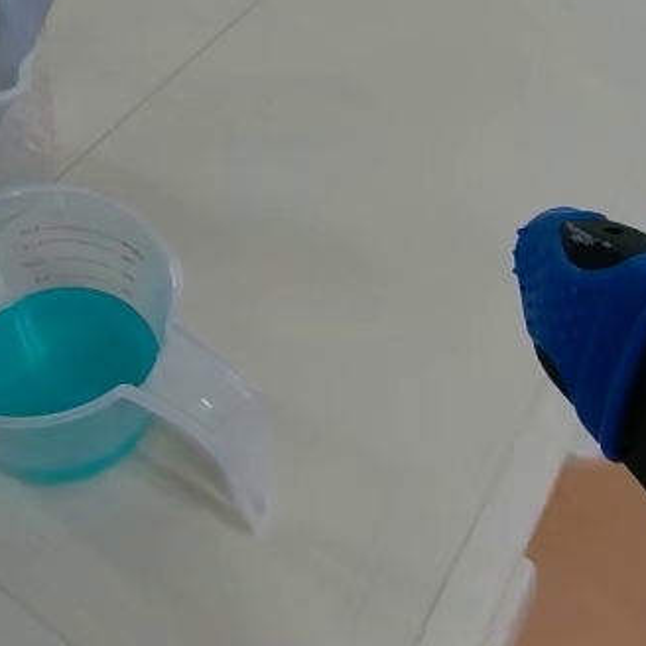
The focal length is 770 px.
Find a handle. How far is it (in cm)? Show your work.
Position in the image: (193, 392)
Edges: (197, 447), (254, 393)
Apparent size = sqrt((254 - 197)**2 + (447 - 393)**2) = 79 px
True size ~ 2.6 cm
Distance from the camera = focal length * true size / apparent size = 770 * 2.6 / 79 = 25.3 cm
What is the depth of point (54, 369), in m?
0.315
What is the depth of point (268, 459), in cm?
31.0
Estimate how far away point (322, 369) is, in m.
0.346
